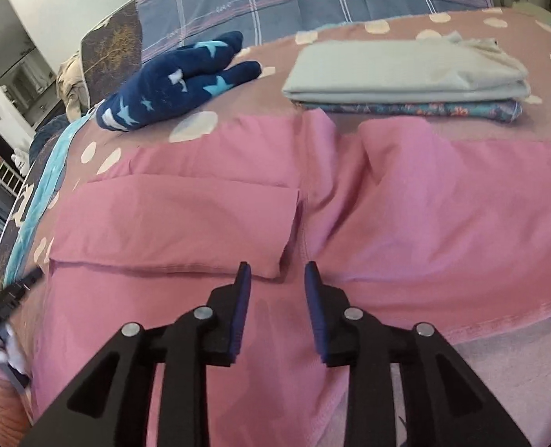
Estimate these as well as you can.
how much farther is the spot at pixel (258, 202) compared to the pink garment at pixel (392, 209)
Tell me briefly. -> Roughly 56 mm.
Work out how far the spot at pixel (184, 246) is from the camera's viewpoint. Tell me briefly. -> Roughly 177 mm from the viewpoint.
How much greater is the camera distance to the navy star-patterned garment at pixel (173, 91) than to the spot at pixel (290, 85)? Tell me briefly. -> Estimated 81 mm.
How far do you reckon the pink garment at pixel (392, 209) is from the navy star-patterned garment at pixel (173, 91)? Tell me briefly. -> My estimate is 291 mm.
